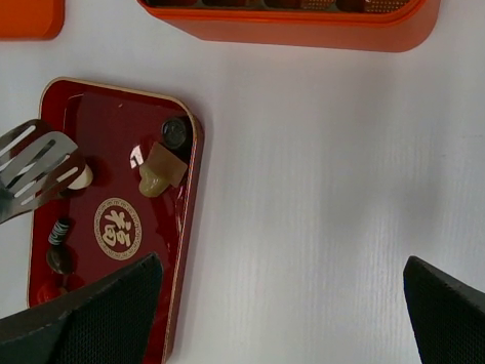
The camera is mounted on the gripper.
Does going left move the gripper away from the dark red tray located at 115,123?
no
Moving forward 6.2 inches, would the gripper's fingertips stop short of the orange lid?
yes
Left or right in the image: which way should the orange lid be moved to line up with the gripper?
right
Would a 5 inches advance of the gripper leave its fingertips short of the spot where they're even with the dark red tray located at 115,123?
yes
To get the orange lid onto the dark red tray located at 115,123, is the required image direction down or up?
down
